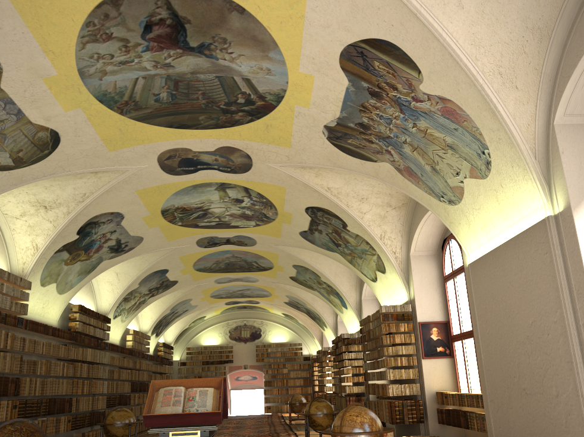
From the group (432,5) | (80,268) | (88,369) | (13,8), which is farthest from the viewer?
(88,369)

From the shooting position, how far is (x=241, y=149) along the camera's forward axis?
13.0m

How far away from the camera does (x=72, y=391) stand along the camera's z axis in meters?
17.2

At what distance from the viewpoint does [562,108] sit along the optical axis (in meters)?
7.56

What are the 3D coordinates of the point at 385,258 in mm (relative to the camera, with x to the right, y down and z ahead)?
(2759, 1171, 15470)

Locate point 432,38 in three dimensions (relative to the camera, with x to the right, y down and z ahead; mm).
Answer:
(1979, -2540, 7493)

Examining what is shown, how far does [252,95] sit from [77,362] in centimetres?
1391

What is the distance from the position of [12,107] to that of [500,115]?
27.3ft

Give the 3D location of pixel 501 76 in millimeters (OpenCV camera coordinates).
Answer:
(2987, -2027, 7575)

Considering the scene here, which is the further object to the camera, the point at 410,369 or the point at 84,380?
the point at 84,380

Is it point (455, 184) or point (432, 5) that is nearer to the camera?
point (432, 5)

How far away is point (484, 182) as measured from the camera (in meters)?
9.05

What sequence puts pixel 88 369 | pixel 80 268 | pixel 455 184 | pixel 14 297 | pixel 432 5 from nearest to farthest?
pixel 432 5 → pixel 455 184 → pixel 14 297 → pixel 80 268 → pixel 88 369

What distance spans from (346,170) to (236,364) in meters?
29.2

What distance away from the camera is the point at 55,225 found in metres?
14.3

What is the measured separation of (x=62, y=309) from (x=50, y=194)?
5.62m

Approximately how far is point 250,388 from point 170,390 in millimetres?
33476

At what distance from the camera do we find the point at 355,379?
848 inches

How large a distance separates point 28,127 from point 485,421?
10.9 m

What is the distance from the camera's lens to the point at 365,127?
34.4 feet

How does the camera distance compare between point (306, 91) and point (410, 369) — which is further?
point (410, 369)

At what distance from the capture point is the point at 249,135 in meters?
12.3

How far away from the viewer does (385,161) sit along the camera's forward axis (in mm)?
11183
